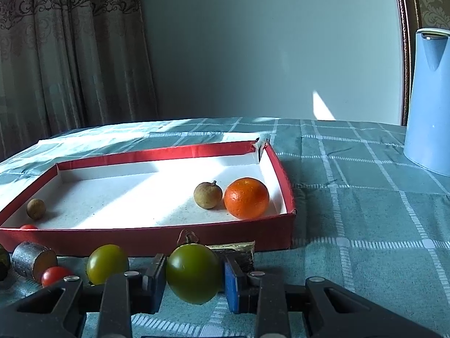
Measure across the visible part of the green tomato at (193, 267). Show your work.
Real size ≈ 3.2 cm
Edges: (192, 242), (195, 304)
Apparent size = √((195 - 192)² + (304 - 242)²) = 62 px
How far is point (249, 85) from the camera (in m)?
1.129
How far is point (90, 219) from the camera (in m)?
0.296
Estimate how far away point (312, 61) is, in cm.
92.4
